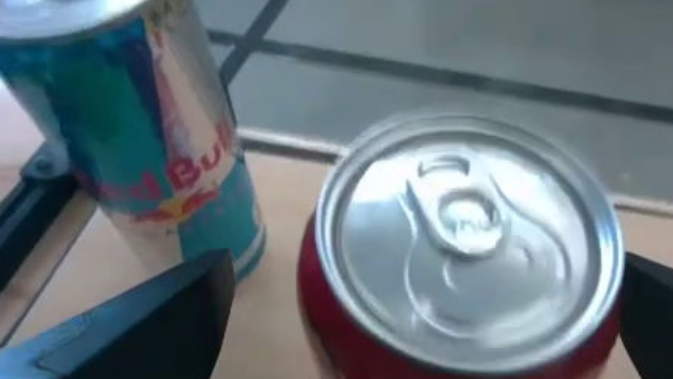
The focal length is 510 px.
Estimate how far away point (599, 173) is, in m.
1.39
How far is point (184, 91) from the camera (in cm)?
13.7
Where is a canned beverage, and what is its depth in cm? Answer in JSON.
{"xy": [75, 2], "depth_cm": 11.9}
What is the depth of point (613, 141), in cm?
146.6
